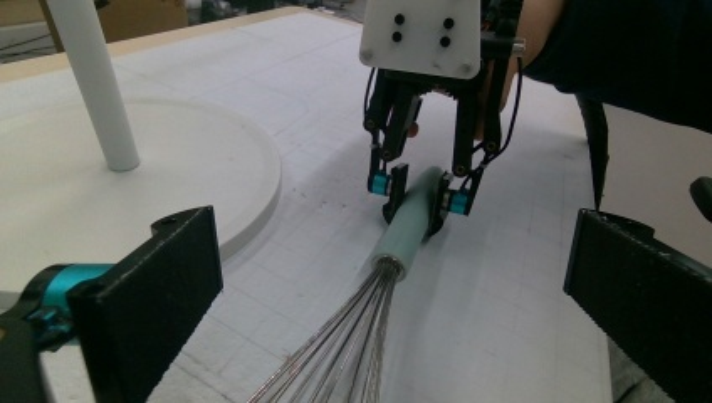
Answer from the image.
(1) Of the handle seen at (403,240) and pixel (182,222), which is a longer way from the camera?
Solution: handle seen at (403,240)
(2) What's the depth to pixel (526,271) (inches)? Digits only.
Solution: 9.6
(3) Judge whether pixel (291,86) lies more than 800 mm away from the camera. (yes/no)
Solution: no
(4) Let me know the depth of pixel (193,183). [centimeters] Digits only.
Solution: 24.0
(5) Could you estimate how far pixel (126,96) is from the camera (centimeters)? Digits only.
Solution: 33.5
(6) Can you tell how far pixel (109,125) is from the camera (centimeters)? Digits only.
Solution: 22.0
